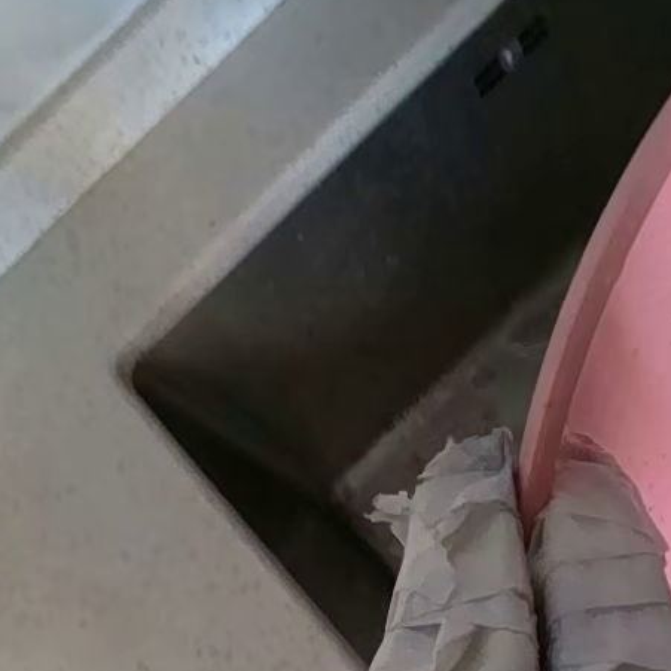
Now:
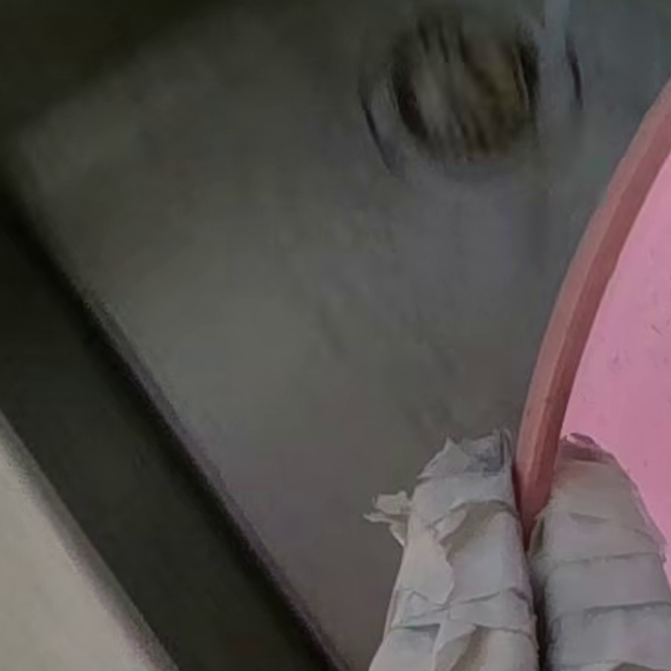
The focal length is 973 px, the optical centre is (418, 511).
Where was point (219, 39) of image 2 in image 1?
[496, 346]
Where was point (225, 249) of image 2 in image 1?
hidden
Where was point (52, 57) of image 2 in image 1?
[373, 393]
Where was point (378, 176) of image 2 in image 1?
hidden
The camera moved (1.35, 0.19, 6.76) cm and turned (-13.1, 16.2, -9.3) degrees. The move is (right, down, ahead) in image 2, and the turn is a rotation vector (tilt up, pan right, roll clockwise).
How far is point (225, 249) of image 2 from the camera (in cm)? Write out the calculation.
Same point in image 1: hidden, so can't triangulate
Estimated depth ~ 53.0 cm
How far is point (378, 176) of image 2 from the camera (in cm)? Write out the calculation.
Same point in image 1: hidden, so can't triangulate
Estimated depth ~ 53.5 cm
